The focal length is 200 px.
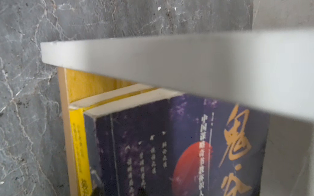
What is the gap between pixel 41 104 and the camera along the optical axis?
125 mm

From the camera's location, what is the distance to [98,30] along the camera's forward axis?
0.148 metres

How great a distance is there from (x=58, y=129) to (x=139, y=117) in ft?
0.255

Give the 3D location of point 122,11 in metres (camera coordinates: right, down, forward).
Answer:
(-0.029, -0.067, 0.162)

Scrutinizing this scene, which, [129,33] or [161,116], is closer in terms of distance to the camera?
[161,116]

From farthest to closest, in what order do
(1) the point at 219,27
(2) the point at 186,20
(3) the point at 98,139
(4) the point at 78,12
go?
(1) the point at 219,27
(2) the point at 186,20
(4) the point at 78,12
(3) the point at 98,139

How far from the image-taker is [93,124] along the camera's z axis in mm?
81

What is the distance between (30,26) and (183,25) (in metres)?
0.155

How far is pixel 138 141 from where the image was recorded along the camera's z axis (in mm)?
93

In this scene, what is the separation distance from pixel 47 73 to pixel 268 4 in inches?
13.24

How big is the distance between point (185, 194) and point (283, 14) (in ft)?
1.020

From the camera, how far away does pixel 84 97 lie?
108 mm

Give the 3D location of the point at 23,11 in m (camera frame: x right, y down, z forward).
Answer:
(-0.081, -0.048, 0.109)

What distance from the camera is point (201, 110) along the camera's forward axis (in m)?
0.115

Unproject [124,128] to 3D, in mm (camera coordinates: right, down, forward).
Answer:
(-15, 12, 87)

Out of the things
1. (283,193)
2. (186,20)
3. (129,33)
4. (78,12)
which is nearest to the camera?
(78,12)

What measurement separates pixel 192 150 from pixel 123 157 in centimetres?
4.4

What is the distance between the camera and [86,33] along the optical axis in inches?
5.55

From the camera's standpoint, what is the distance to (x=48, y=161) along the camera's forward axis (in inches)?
5.31

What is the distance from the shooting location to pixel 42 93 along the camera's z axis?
125 millimetres

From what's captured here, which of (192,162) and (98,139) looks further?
(192,162)

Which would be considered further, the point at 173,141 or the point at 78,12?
the point at 78,12

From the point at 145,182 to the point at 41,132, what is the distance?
0.078 metres
